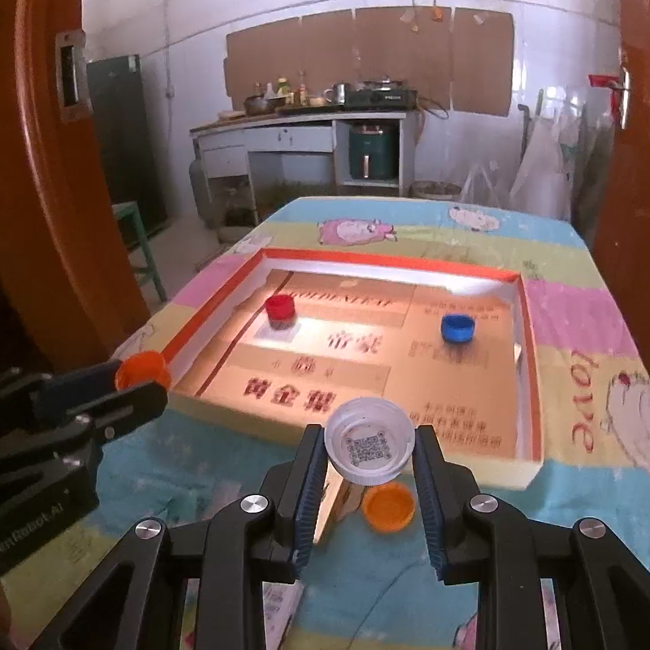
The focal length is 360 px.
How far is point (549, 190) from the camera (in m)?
1.214
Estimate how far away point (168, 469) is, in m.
0.220
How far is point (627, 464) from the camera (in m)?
0.209
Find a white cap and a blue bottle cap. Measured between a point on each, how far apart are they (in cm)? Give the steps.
White cap: at (367, 435), depth ≈ 12.2 cm
Blue bottle cap: at (458, 328), depth ≈ 30.4 cm
Difference across the image ≈ 8.8 cm
Depth difference = 30.4 - 12.2 = 18.2 cm
Total distance = √(difference across the image² + depth difference²) = √(8.8² + 18.2²) = 20.2 cm
